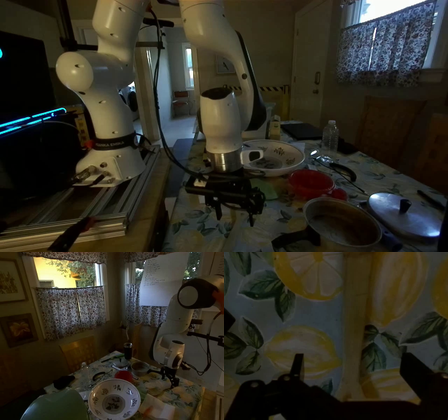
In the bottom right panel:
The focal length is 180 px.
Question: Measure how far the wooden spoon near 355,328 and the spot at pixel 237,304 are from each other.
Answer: 12.6 cm

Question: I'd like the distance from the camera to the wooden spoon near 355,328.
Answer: 18.7 cm

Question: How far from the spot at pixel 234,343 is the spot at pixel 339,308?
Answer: 12.6 cm

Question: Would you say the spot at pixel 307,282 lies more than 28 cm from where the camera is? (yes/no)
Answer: no

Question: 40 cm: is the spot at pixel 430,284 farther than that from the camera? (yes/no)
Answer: no

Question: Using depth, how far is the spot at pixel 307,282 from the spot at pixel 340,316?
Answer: 4.7 cm

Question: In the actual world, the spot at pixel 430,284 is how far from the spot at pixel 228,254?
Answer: 19.3 cm

